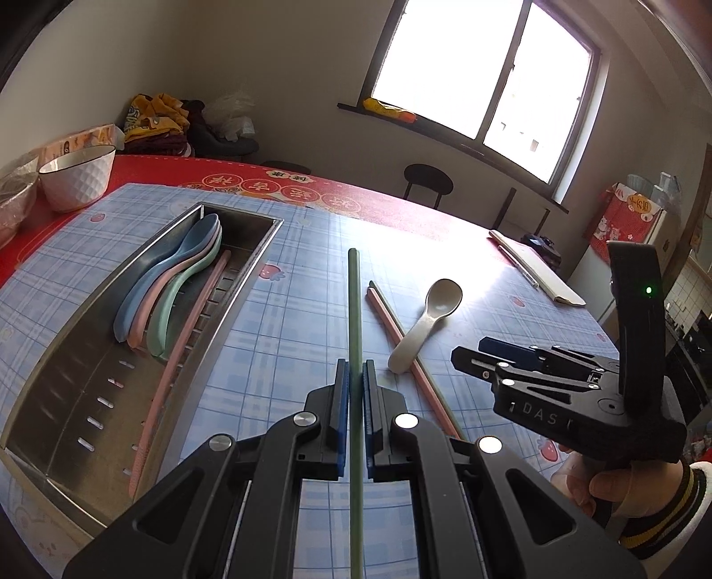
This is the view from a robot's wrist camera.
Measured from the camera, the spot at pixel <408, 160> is 118.8 centimeters away.
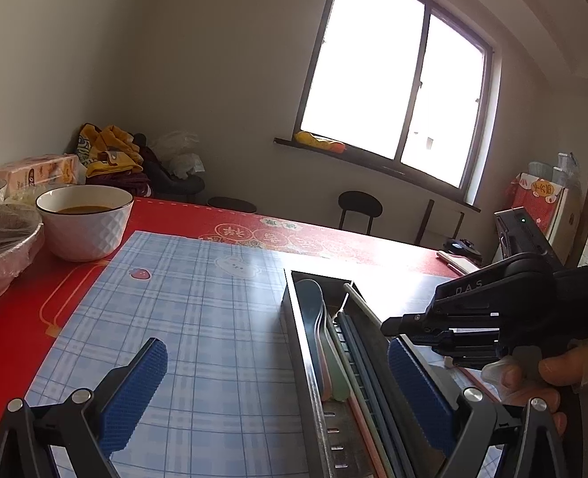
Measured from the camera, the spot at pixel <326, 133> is 145.9 centimeters away.
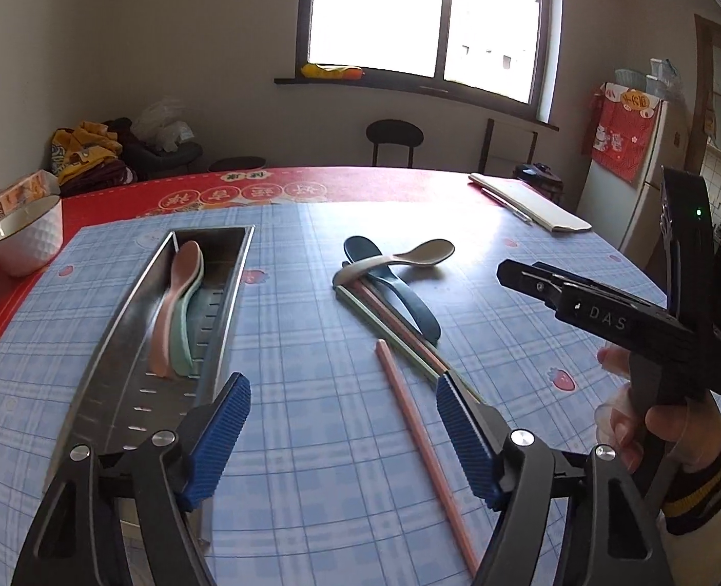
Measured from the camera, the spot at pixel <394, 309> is 27.3 centimeters away.
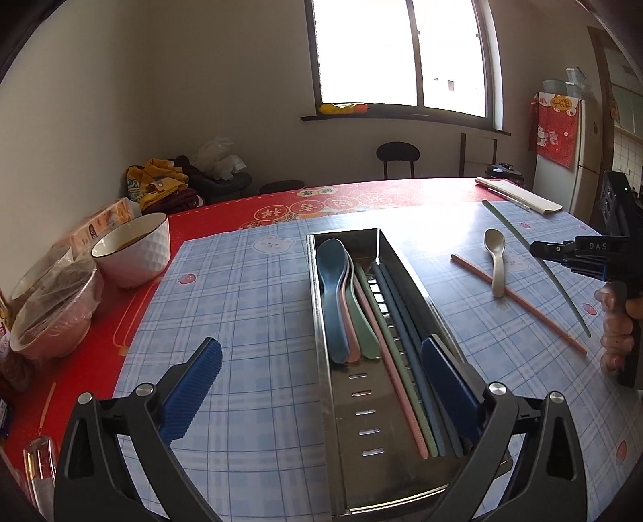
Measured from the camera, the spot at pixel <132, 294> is 28.8 centimeters away.
